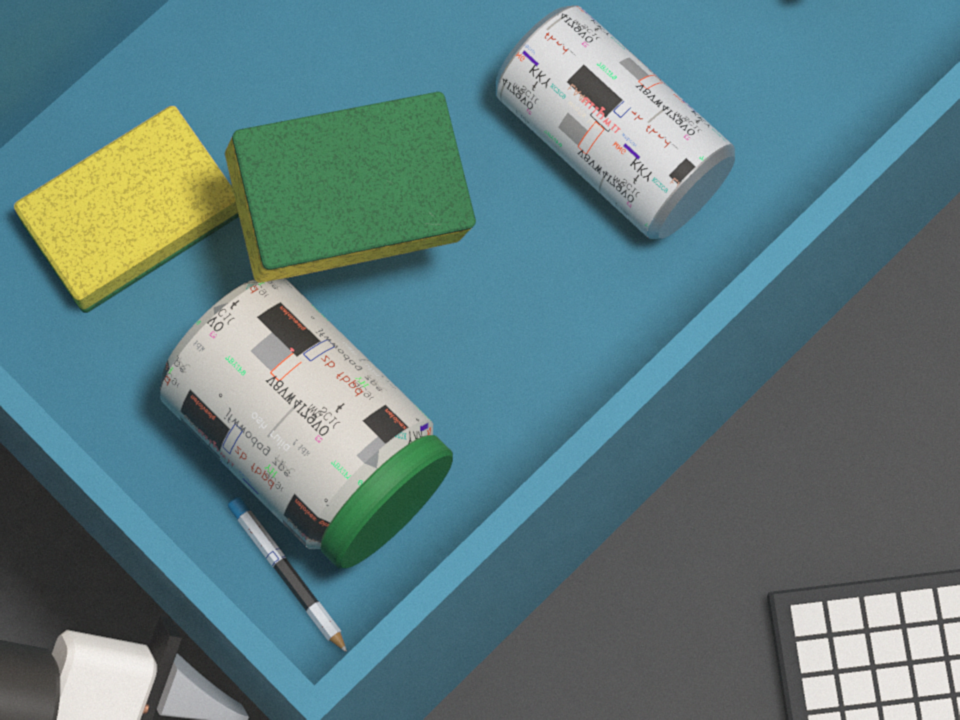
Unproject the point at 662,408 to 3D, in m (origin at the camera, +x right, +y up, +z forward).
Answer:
(0.084, -0.022, 1.193)

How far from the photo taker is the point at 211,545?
1.35 metres

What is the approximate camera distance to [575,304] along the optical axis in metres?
1.39

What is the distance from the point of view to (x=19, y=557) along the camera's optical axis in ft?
4.46

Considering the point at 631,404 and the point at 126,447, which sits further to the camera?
the point at 126,447

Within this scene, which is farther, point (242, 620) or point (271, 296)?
point (271, 296)

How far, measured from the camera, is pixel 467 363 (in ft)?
4.54

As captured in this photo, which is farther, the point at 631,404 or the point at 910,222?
the point at 910,222

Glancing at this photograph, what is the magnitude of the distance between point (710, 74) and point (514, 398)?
0.707 feet

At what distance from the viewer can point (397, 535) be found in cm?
135.6

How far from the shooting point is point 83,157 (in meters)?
1.42

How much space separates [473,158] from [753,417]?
0.21 meters

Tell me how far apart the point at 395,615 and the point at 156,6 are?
0.47 m

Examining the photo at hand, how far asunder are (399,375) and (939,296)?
0.29 metres

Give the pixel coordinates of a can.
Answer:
(614,121)

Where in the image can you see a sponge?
(349, 186)

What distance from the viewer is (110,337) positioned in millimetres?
1390

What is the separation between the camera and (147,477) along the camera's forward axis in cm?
136.7

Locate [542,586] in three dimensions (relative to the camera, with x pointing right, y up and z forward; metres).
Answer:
(0.032, -0.114, 1.309)
